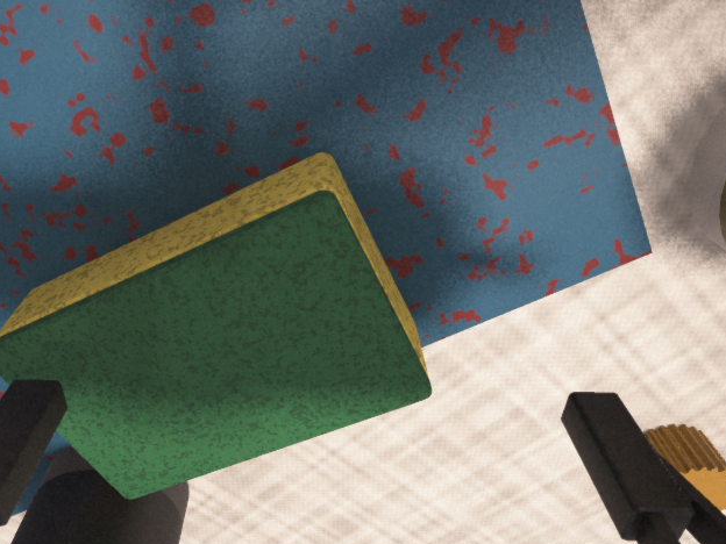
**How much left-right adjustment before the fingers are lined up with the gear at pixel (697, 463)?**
Right by 13.7 cm.

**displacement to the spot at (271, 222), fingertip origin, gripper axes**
Left by 1.0 cm, up by 2.7 cm, forward by 3.2 cm.

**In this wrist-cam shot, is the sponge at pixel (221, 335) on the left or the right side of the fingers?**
Left.

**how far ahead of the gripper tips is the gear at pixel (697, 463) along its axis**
5.0 cm.

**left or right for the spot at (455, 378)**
Right.

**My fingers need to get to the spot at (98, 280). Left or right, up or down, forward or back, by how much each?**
Left by 6.1 cm, up by 0.2 cm, forward by 4.5 cm.

